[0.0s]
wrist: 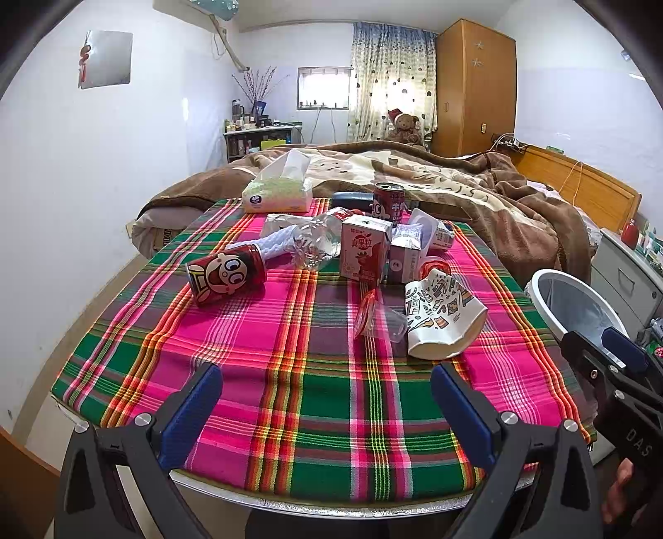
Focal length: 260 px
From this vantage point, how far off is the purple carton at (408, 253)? about 27.6 centimetres
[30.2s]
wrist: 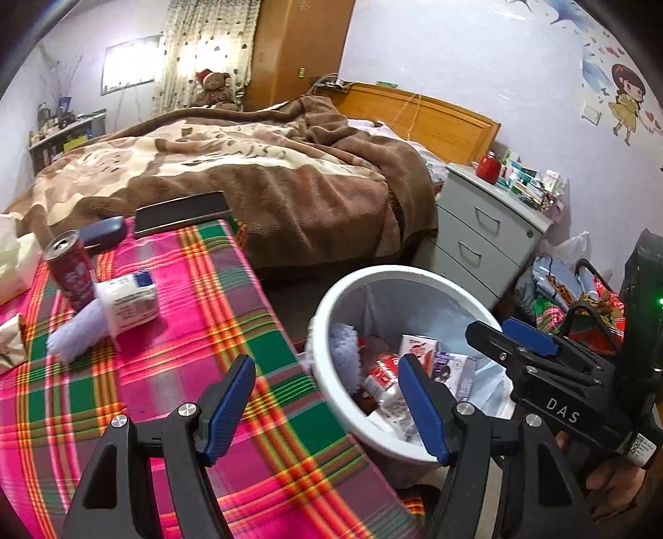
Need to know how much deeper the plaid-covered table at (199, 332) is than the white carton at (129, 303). about 4.1 centimetres
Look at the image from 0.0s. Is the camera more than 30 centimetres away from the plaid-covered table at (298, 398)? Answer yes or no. no
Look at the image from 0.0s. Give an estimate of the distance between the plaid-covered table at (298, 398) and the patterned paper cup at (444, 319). about 14.5 centimetres
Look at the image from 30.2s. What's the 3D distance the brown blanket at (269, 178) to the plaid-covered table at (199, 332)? about 48.8 centimetres
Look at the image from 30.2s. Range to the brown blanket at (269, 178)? about 57.8 centimetres
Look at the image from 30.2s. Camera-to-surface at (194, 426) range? about 6.5 centimetres
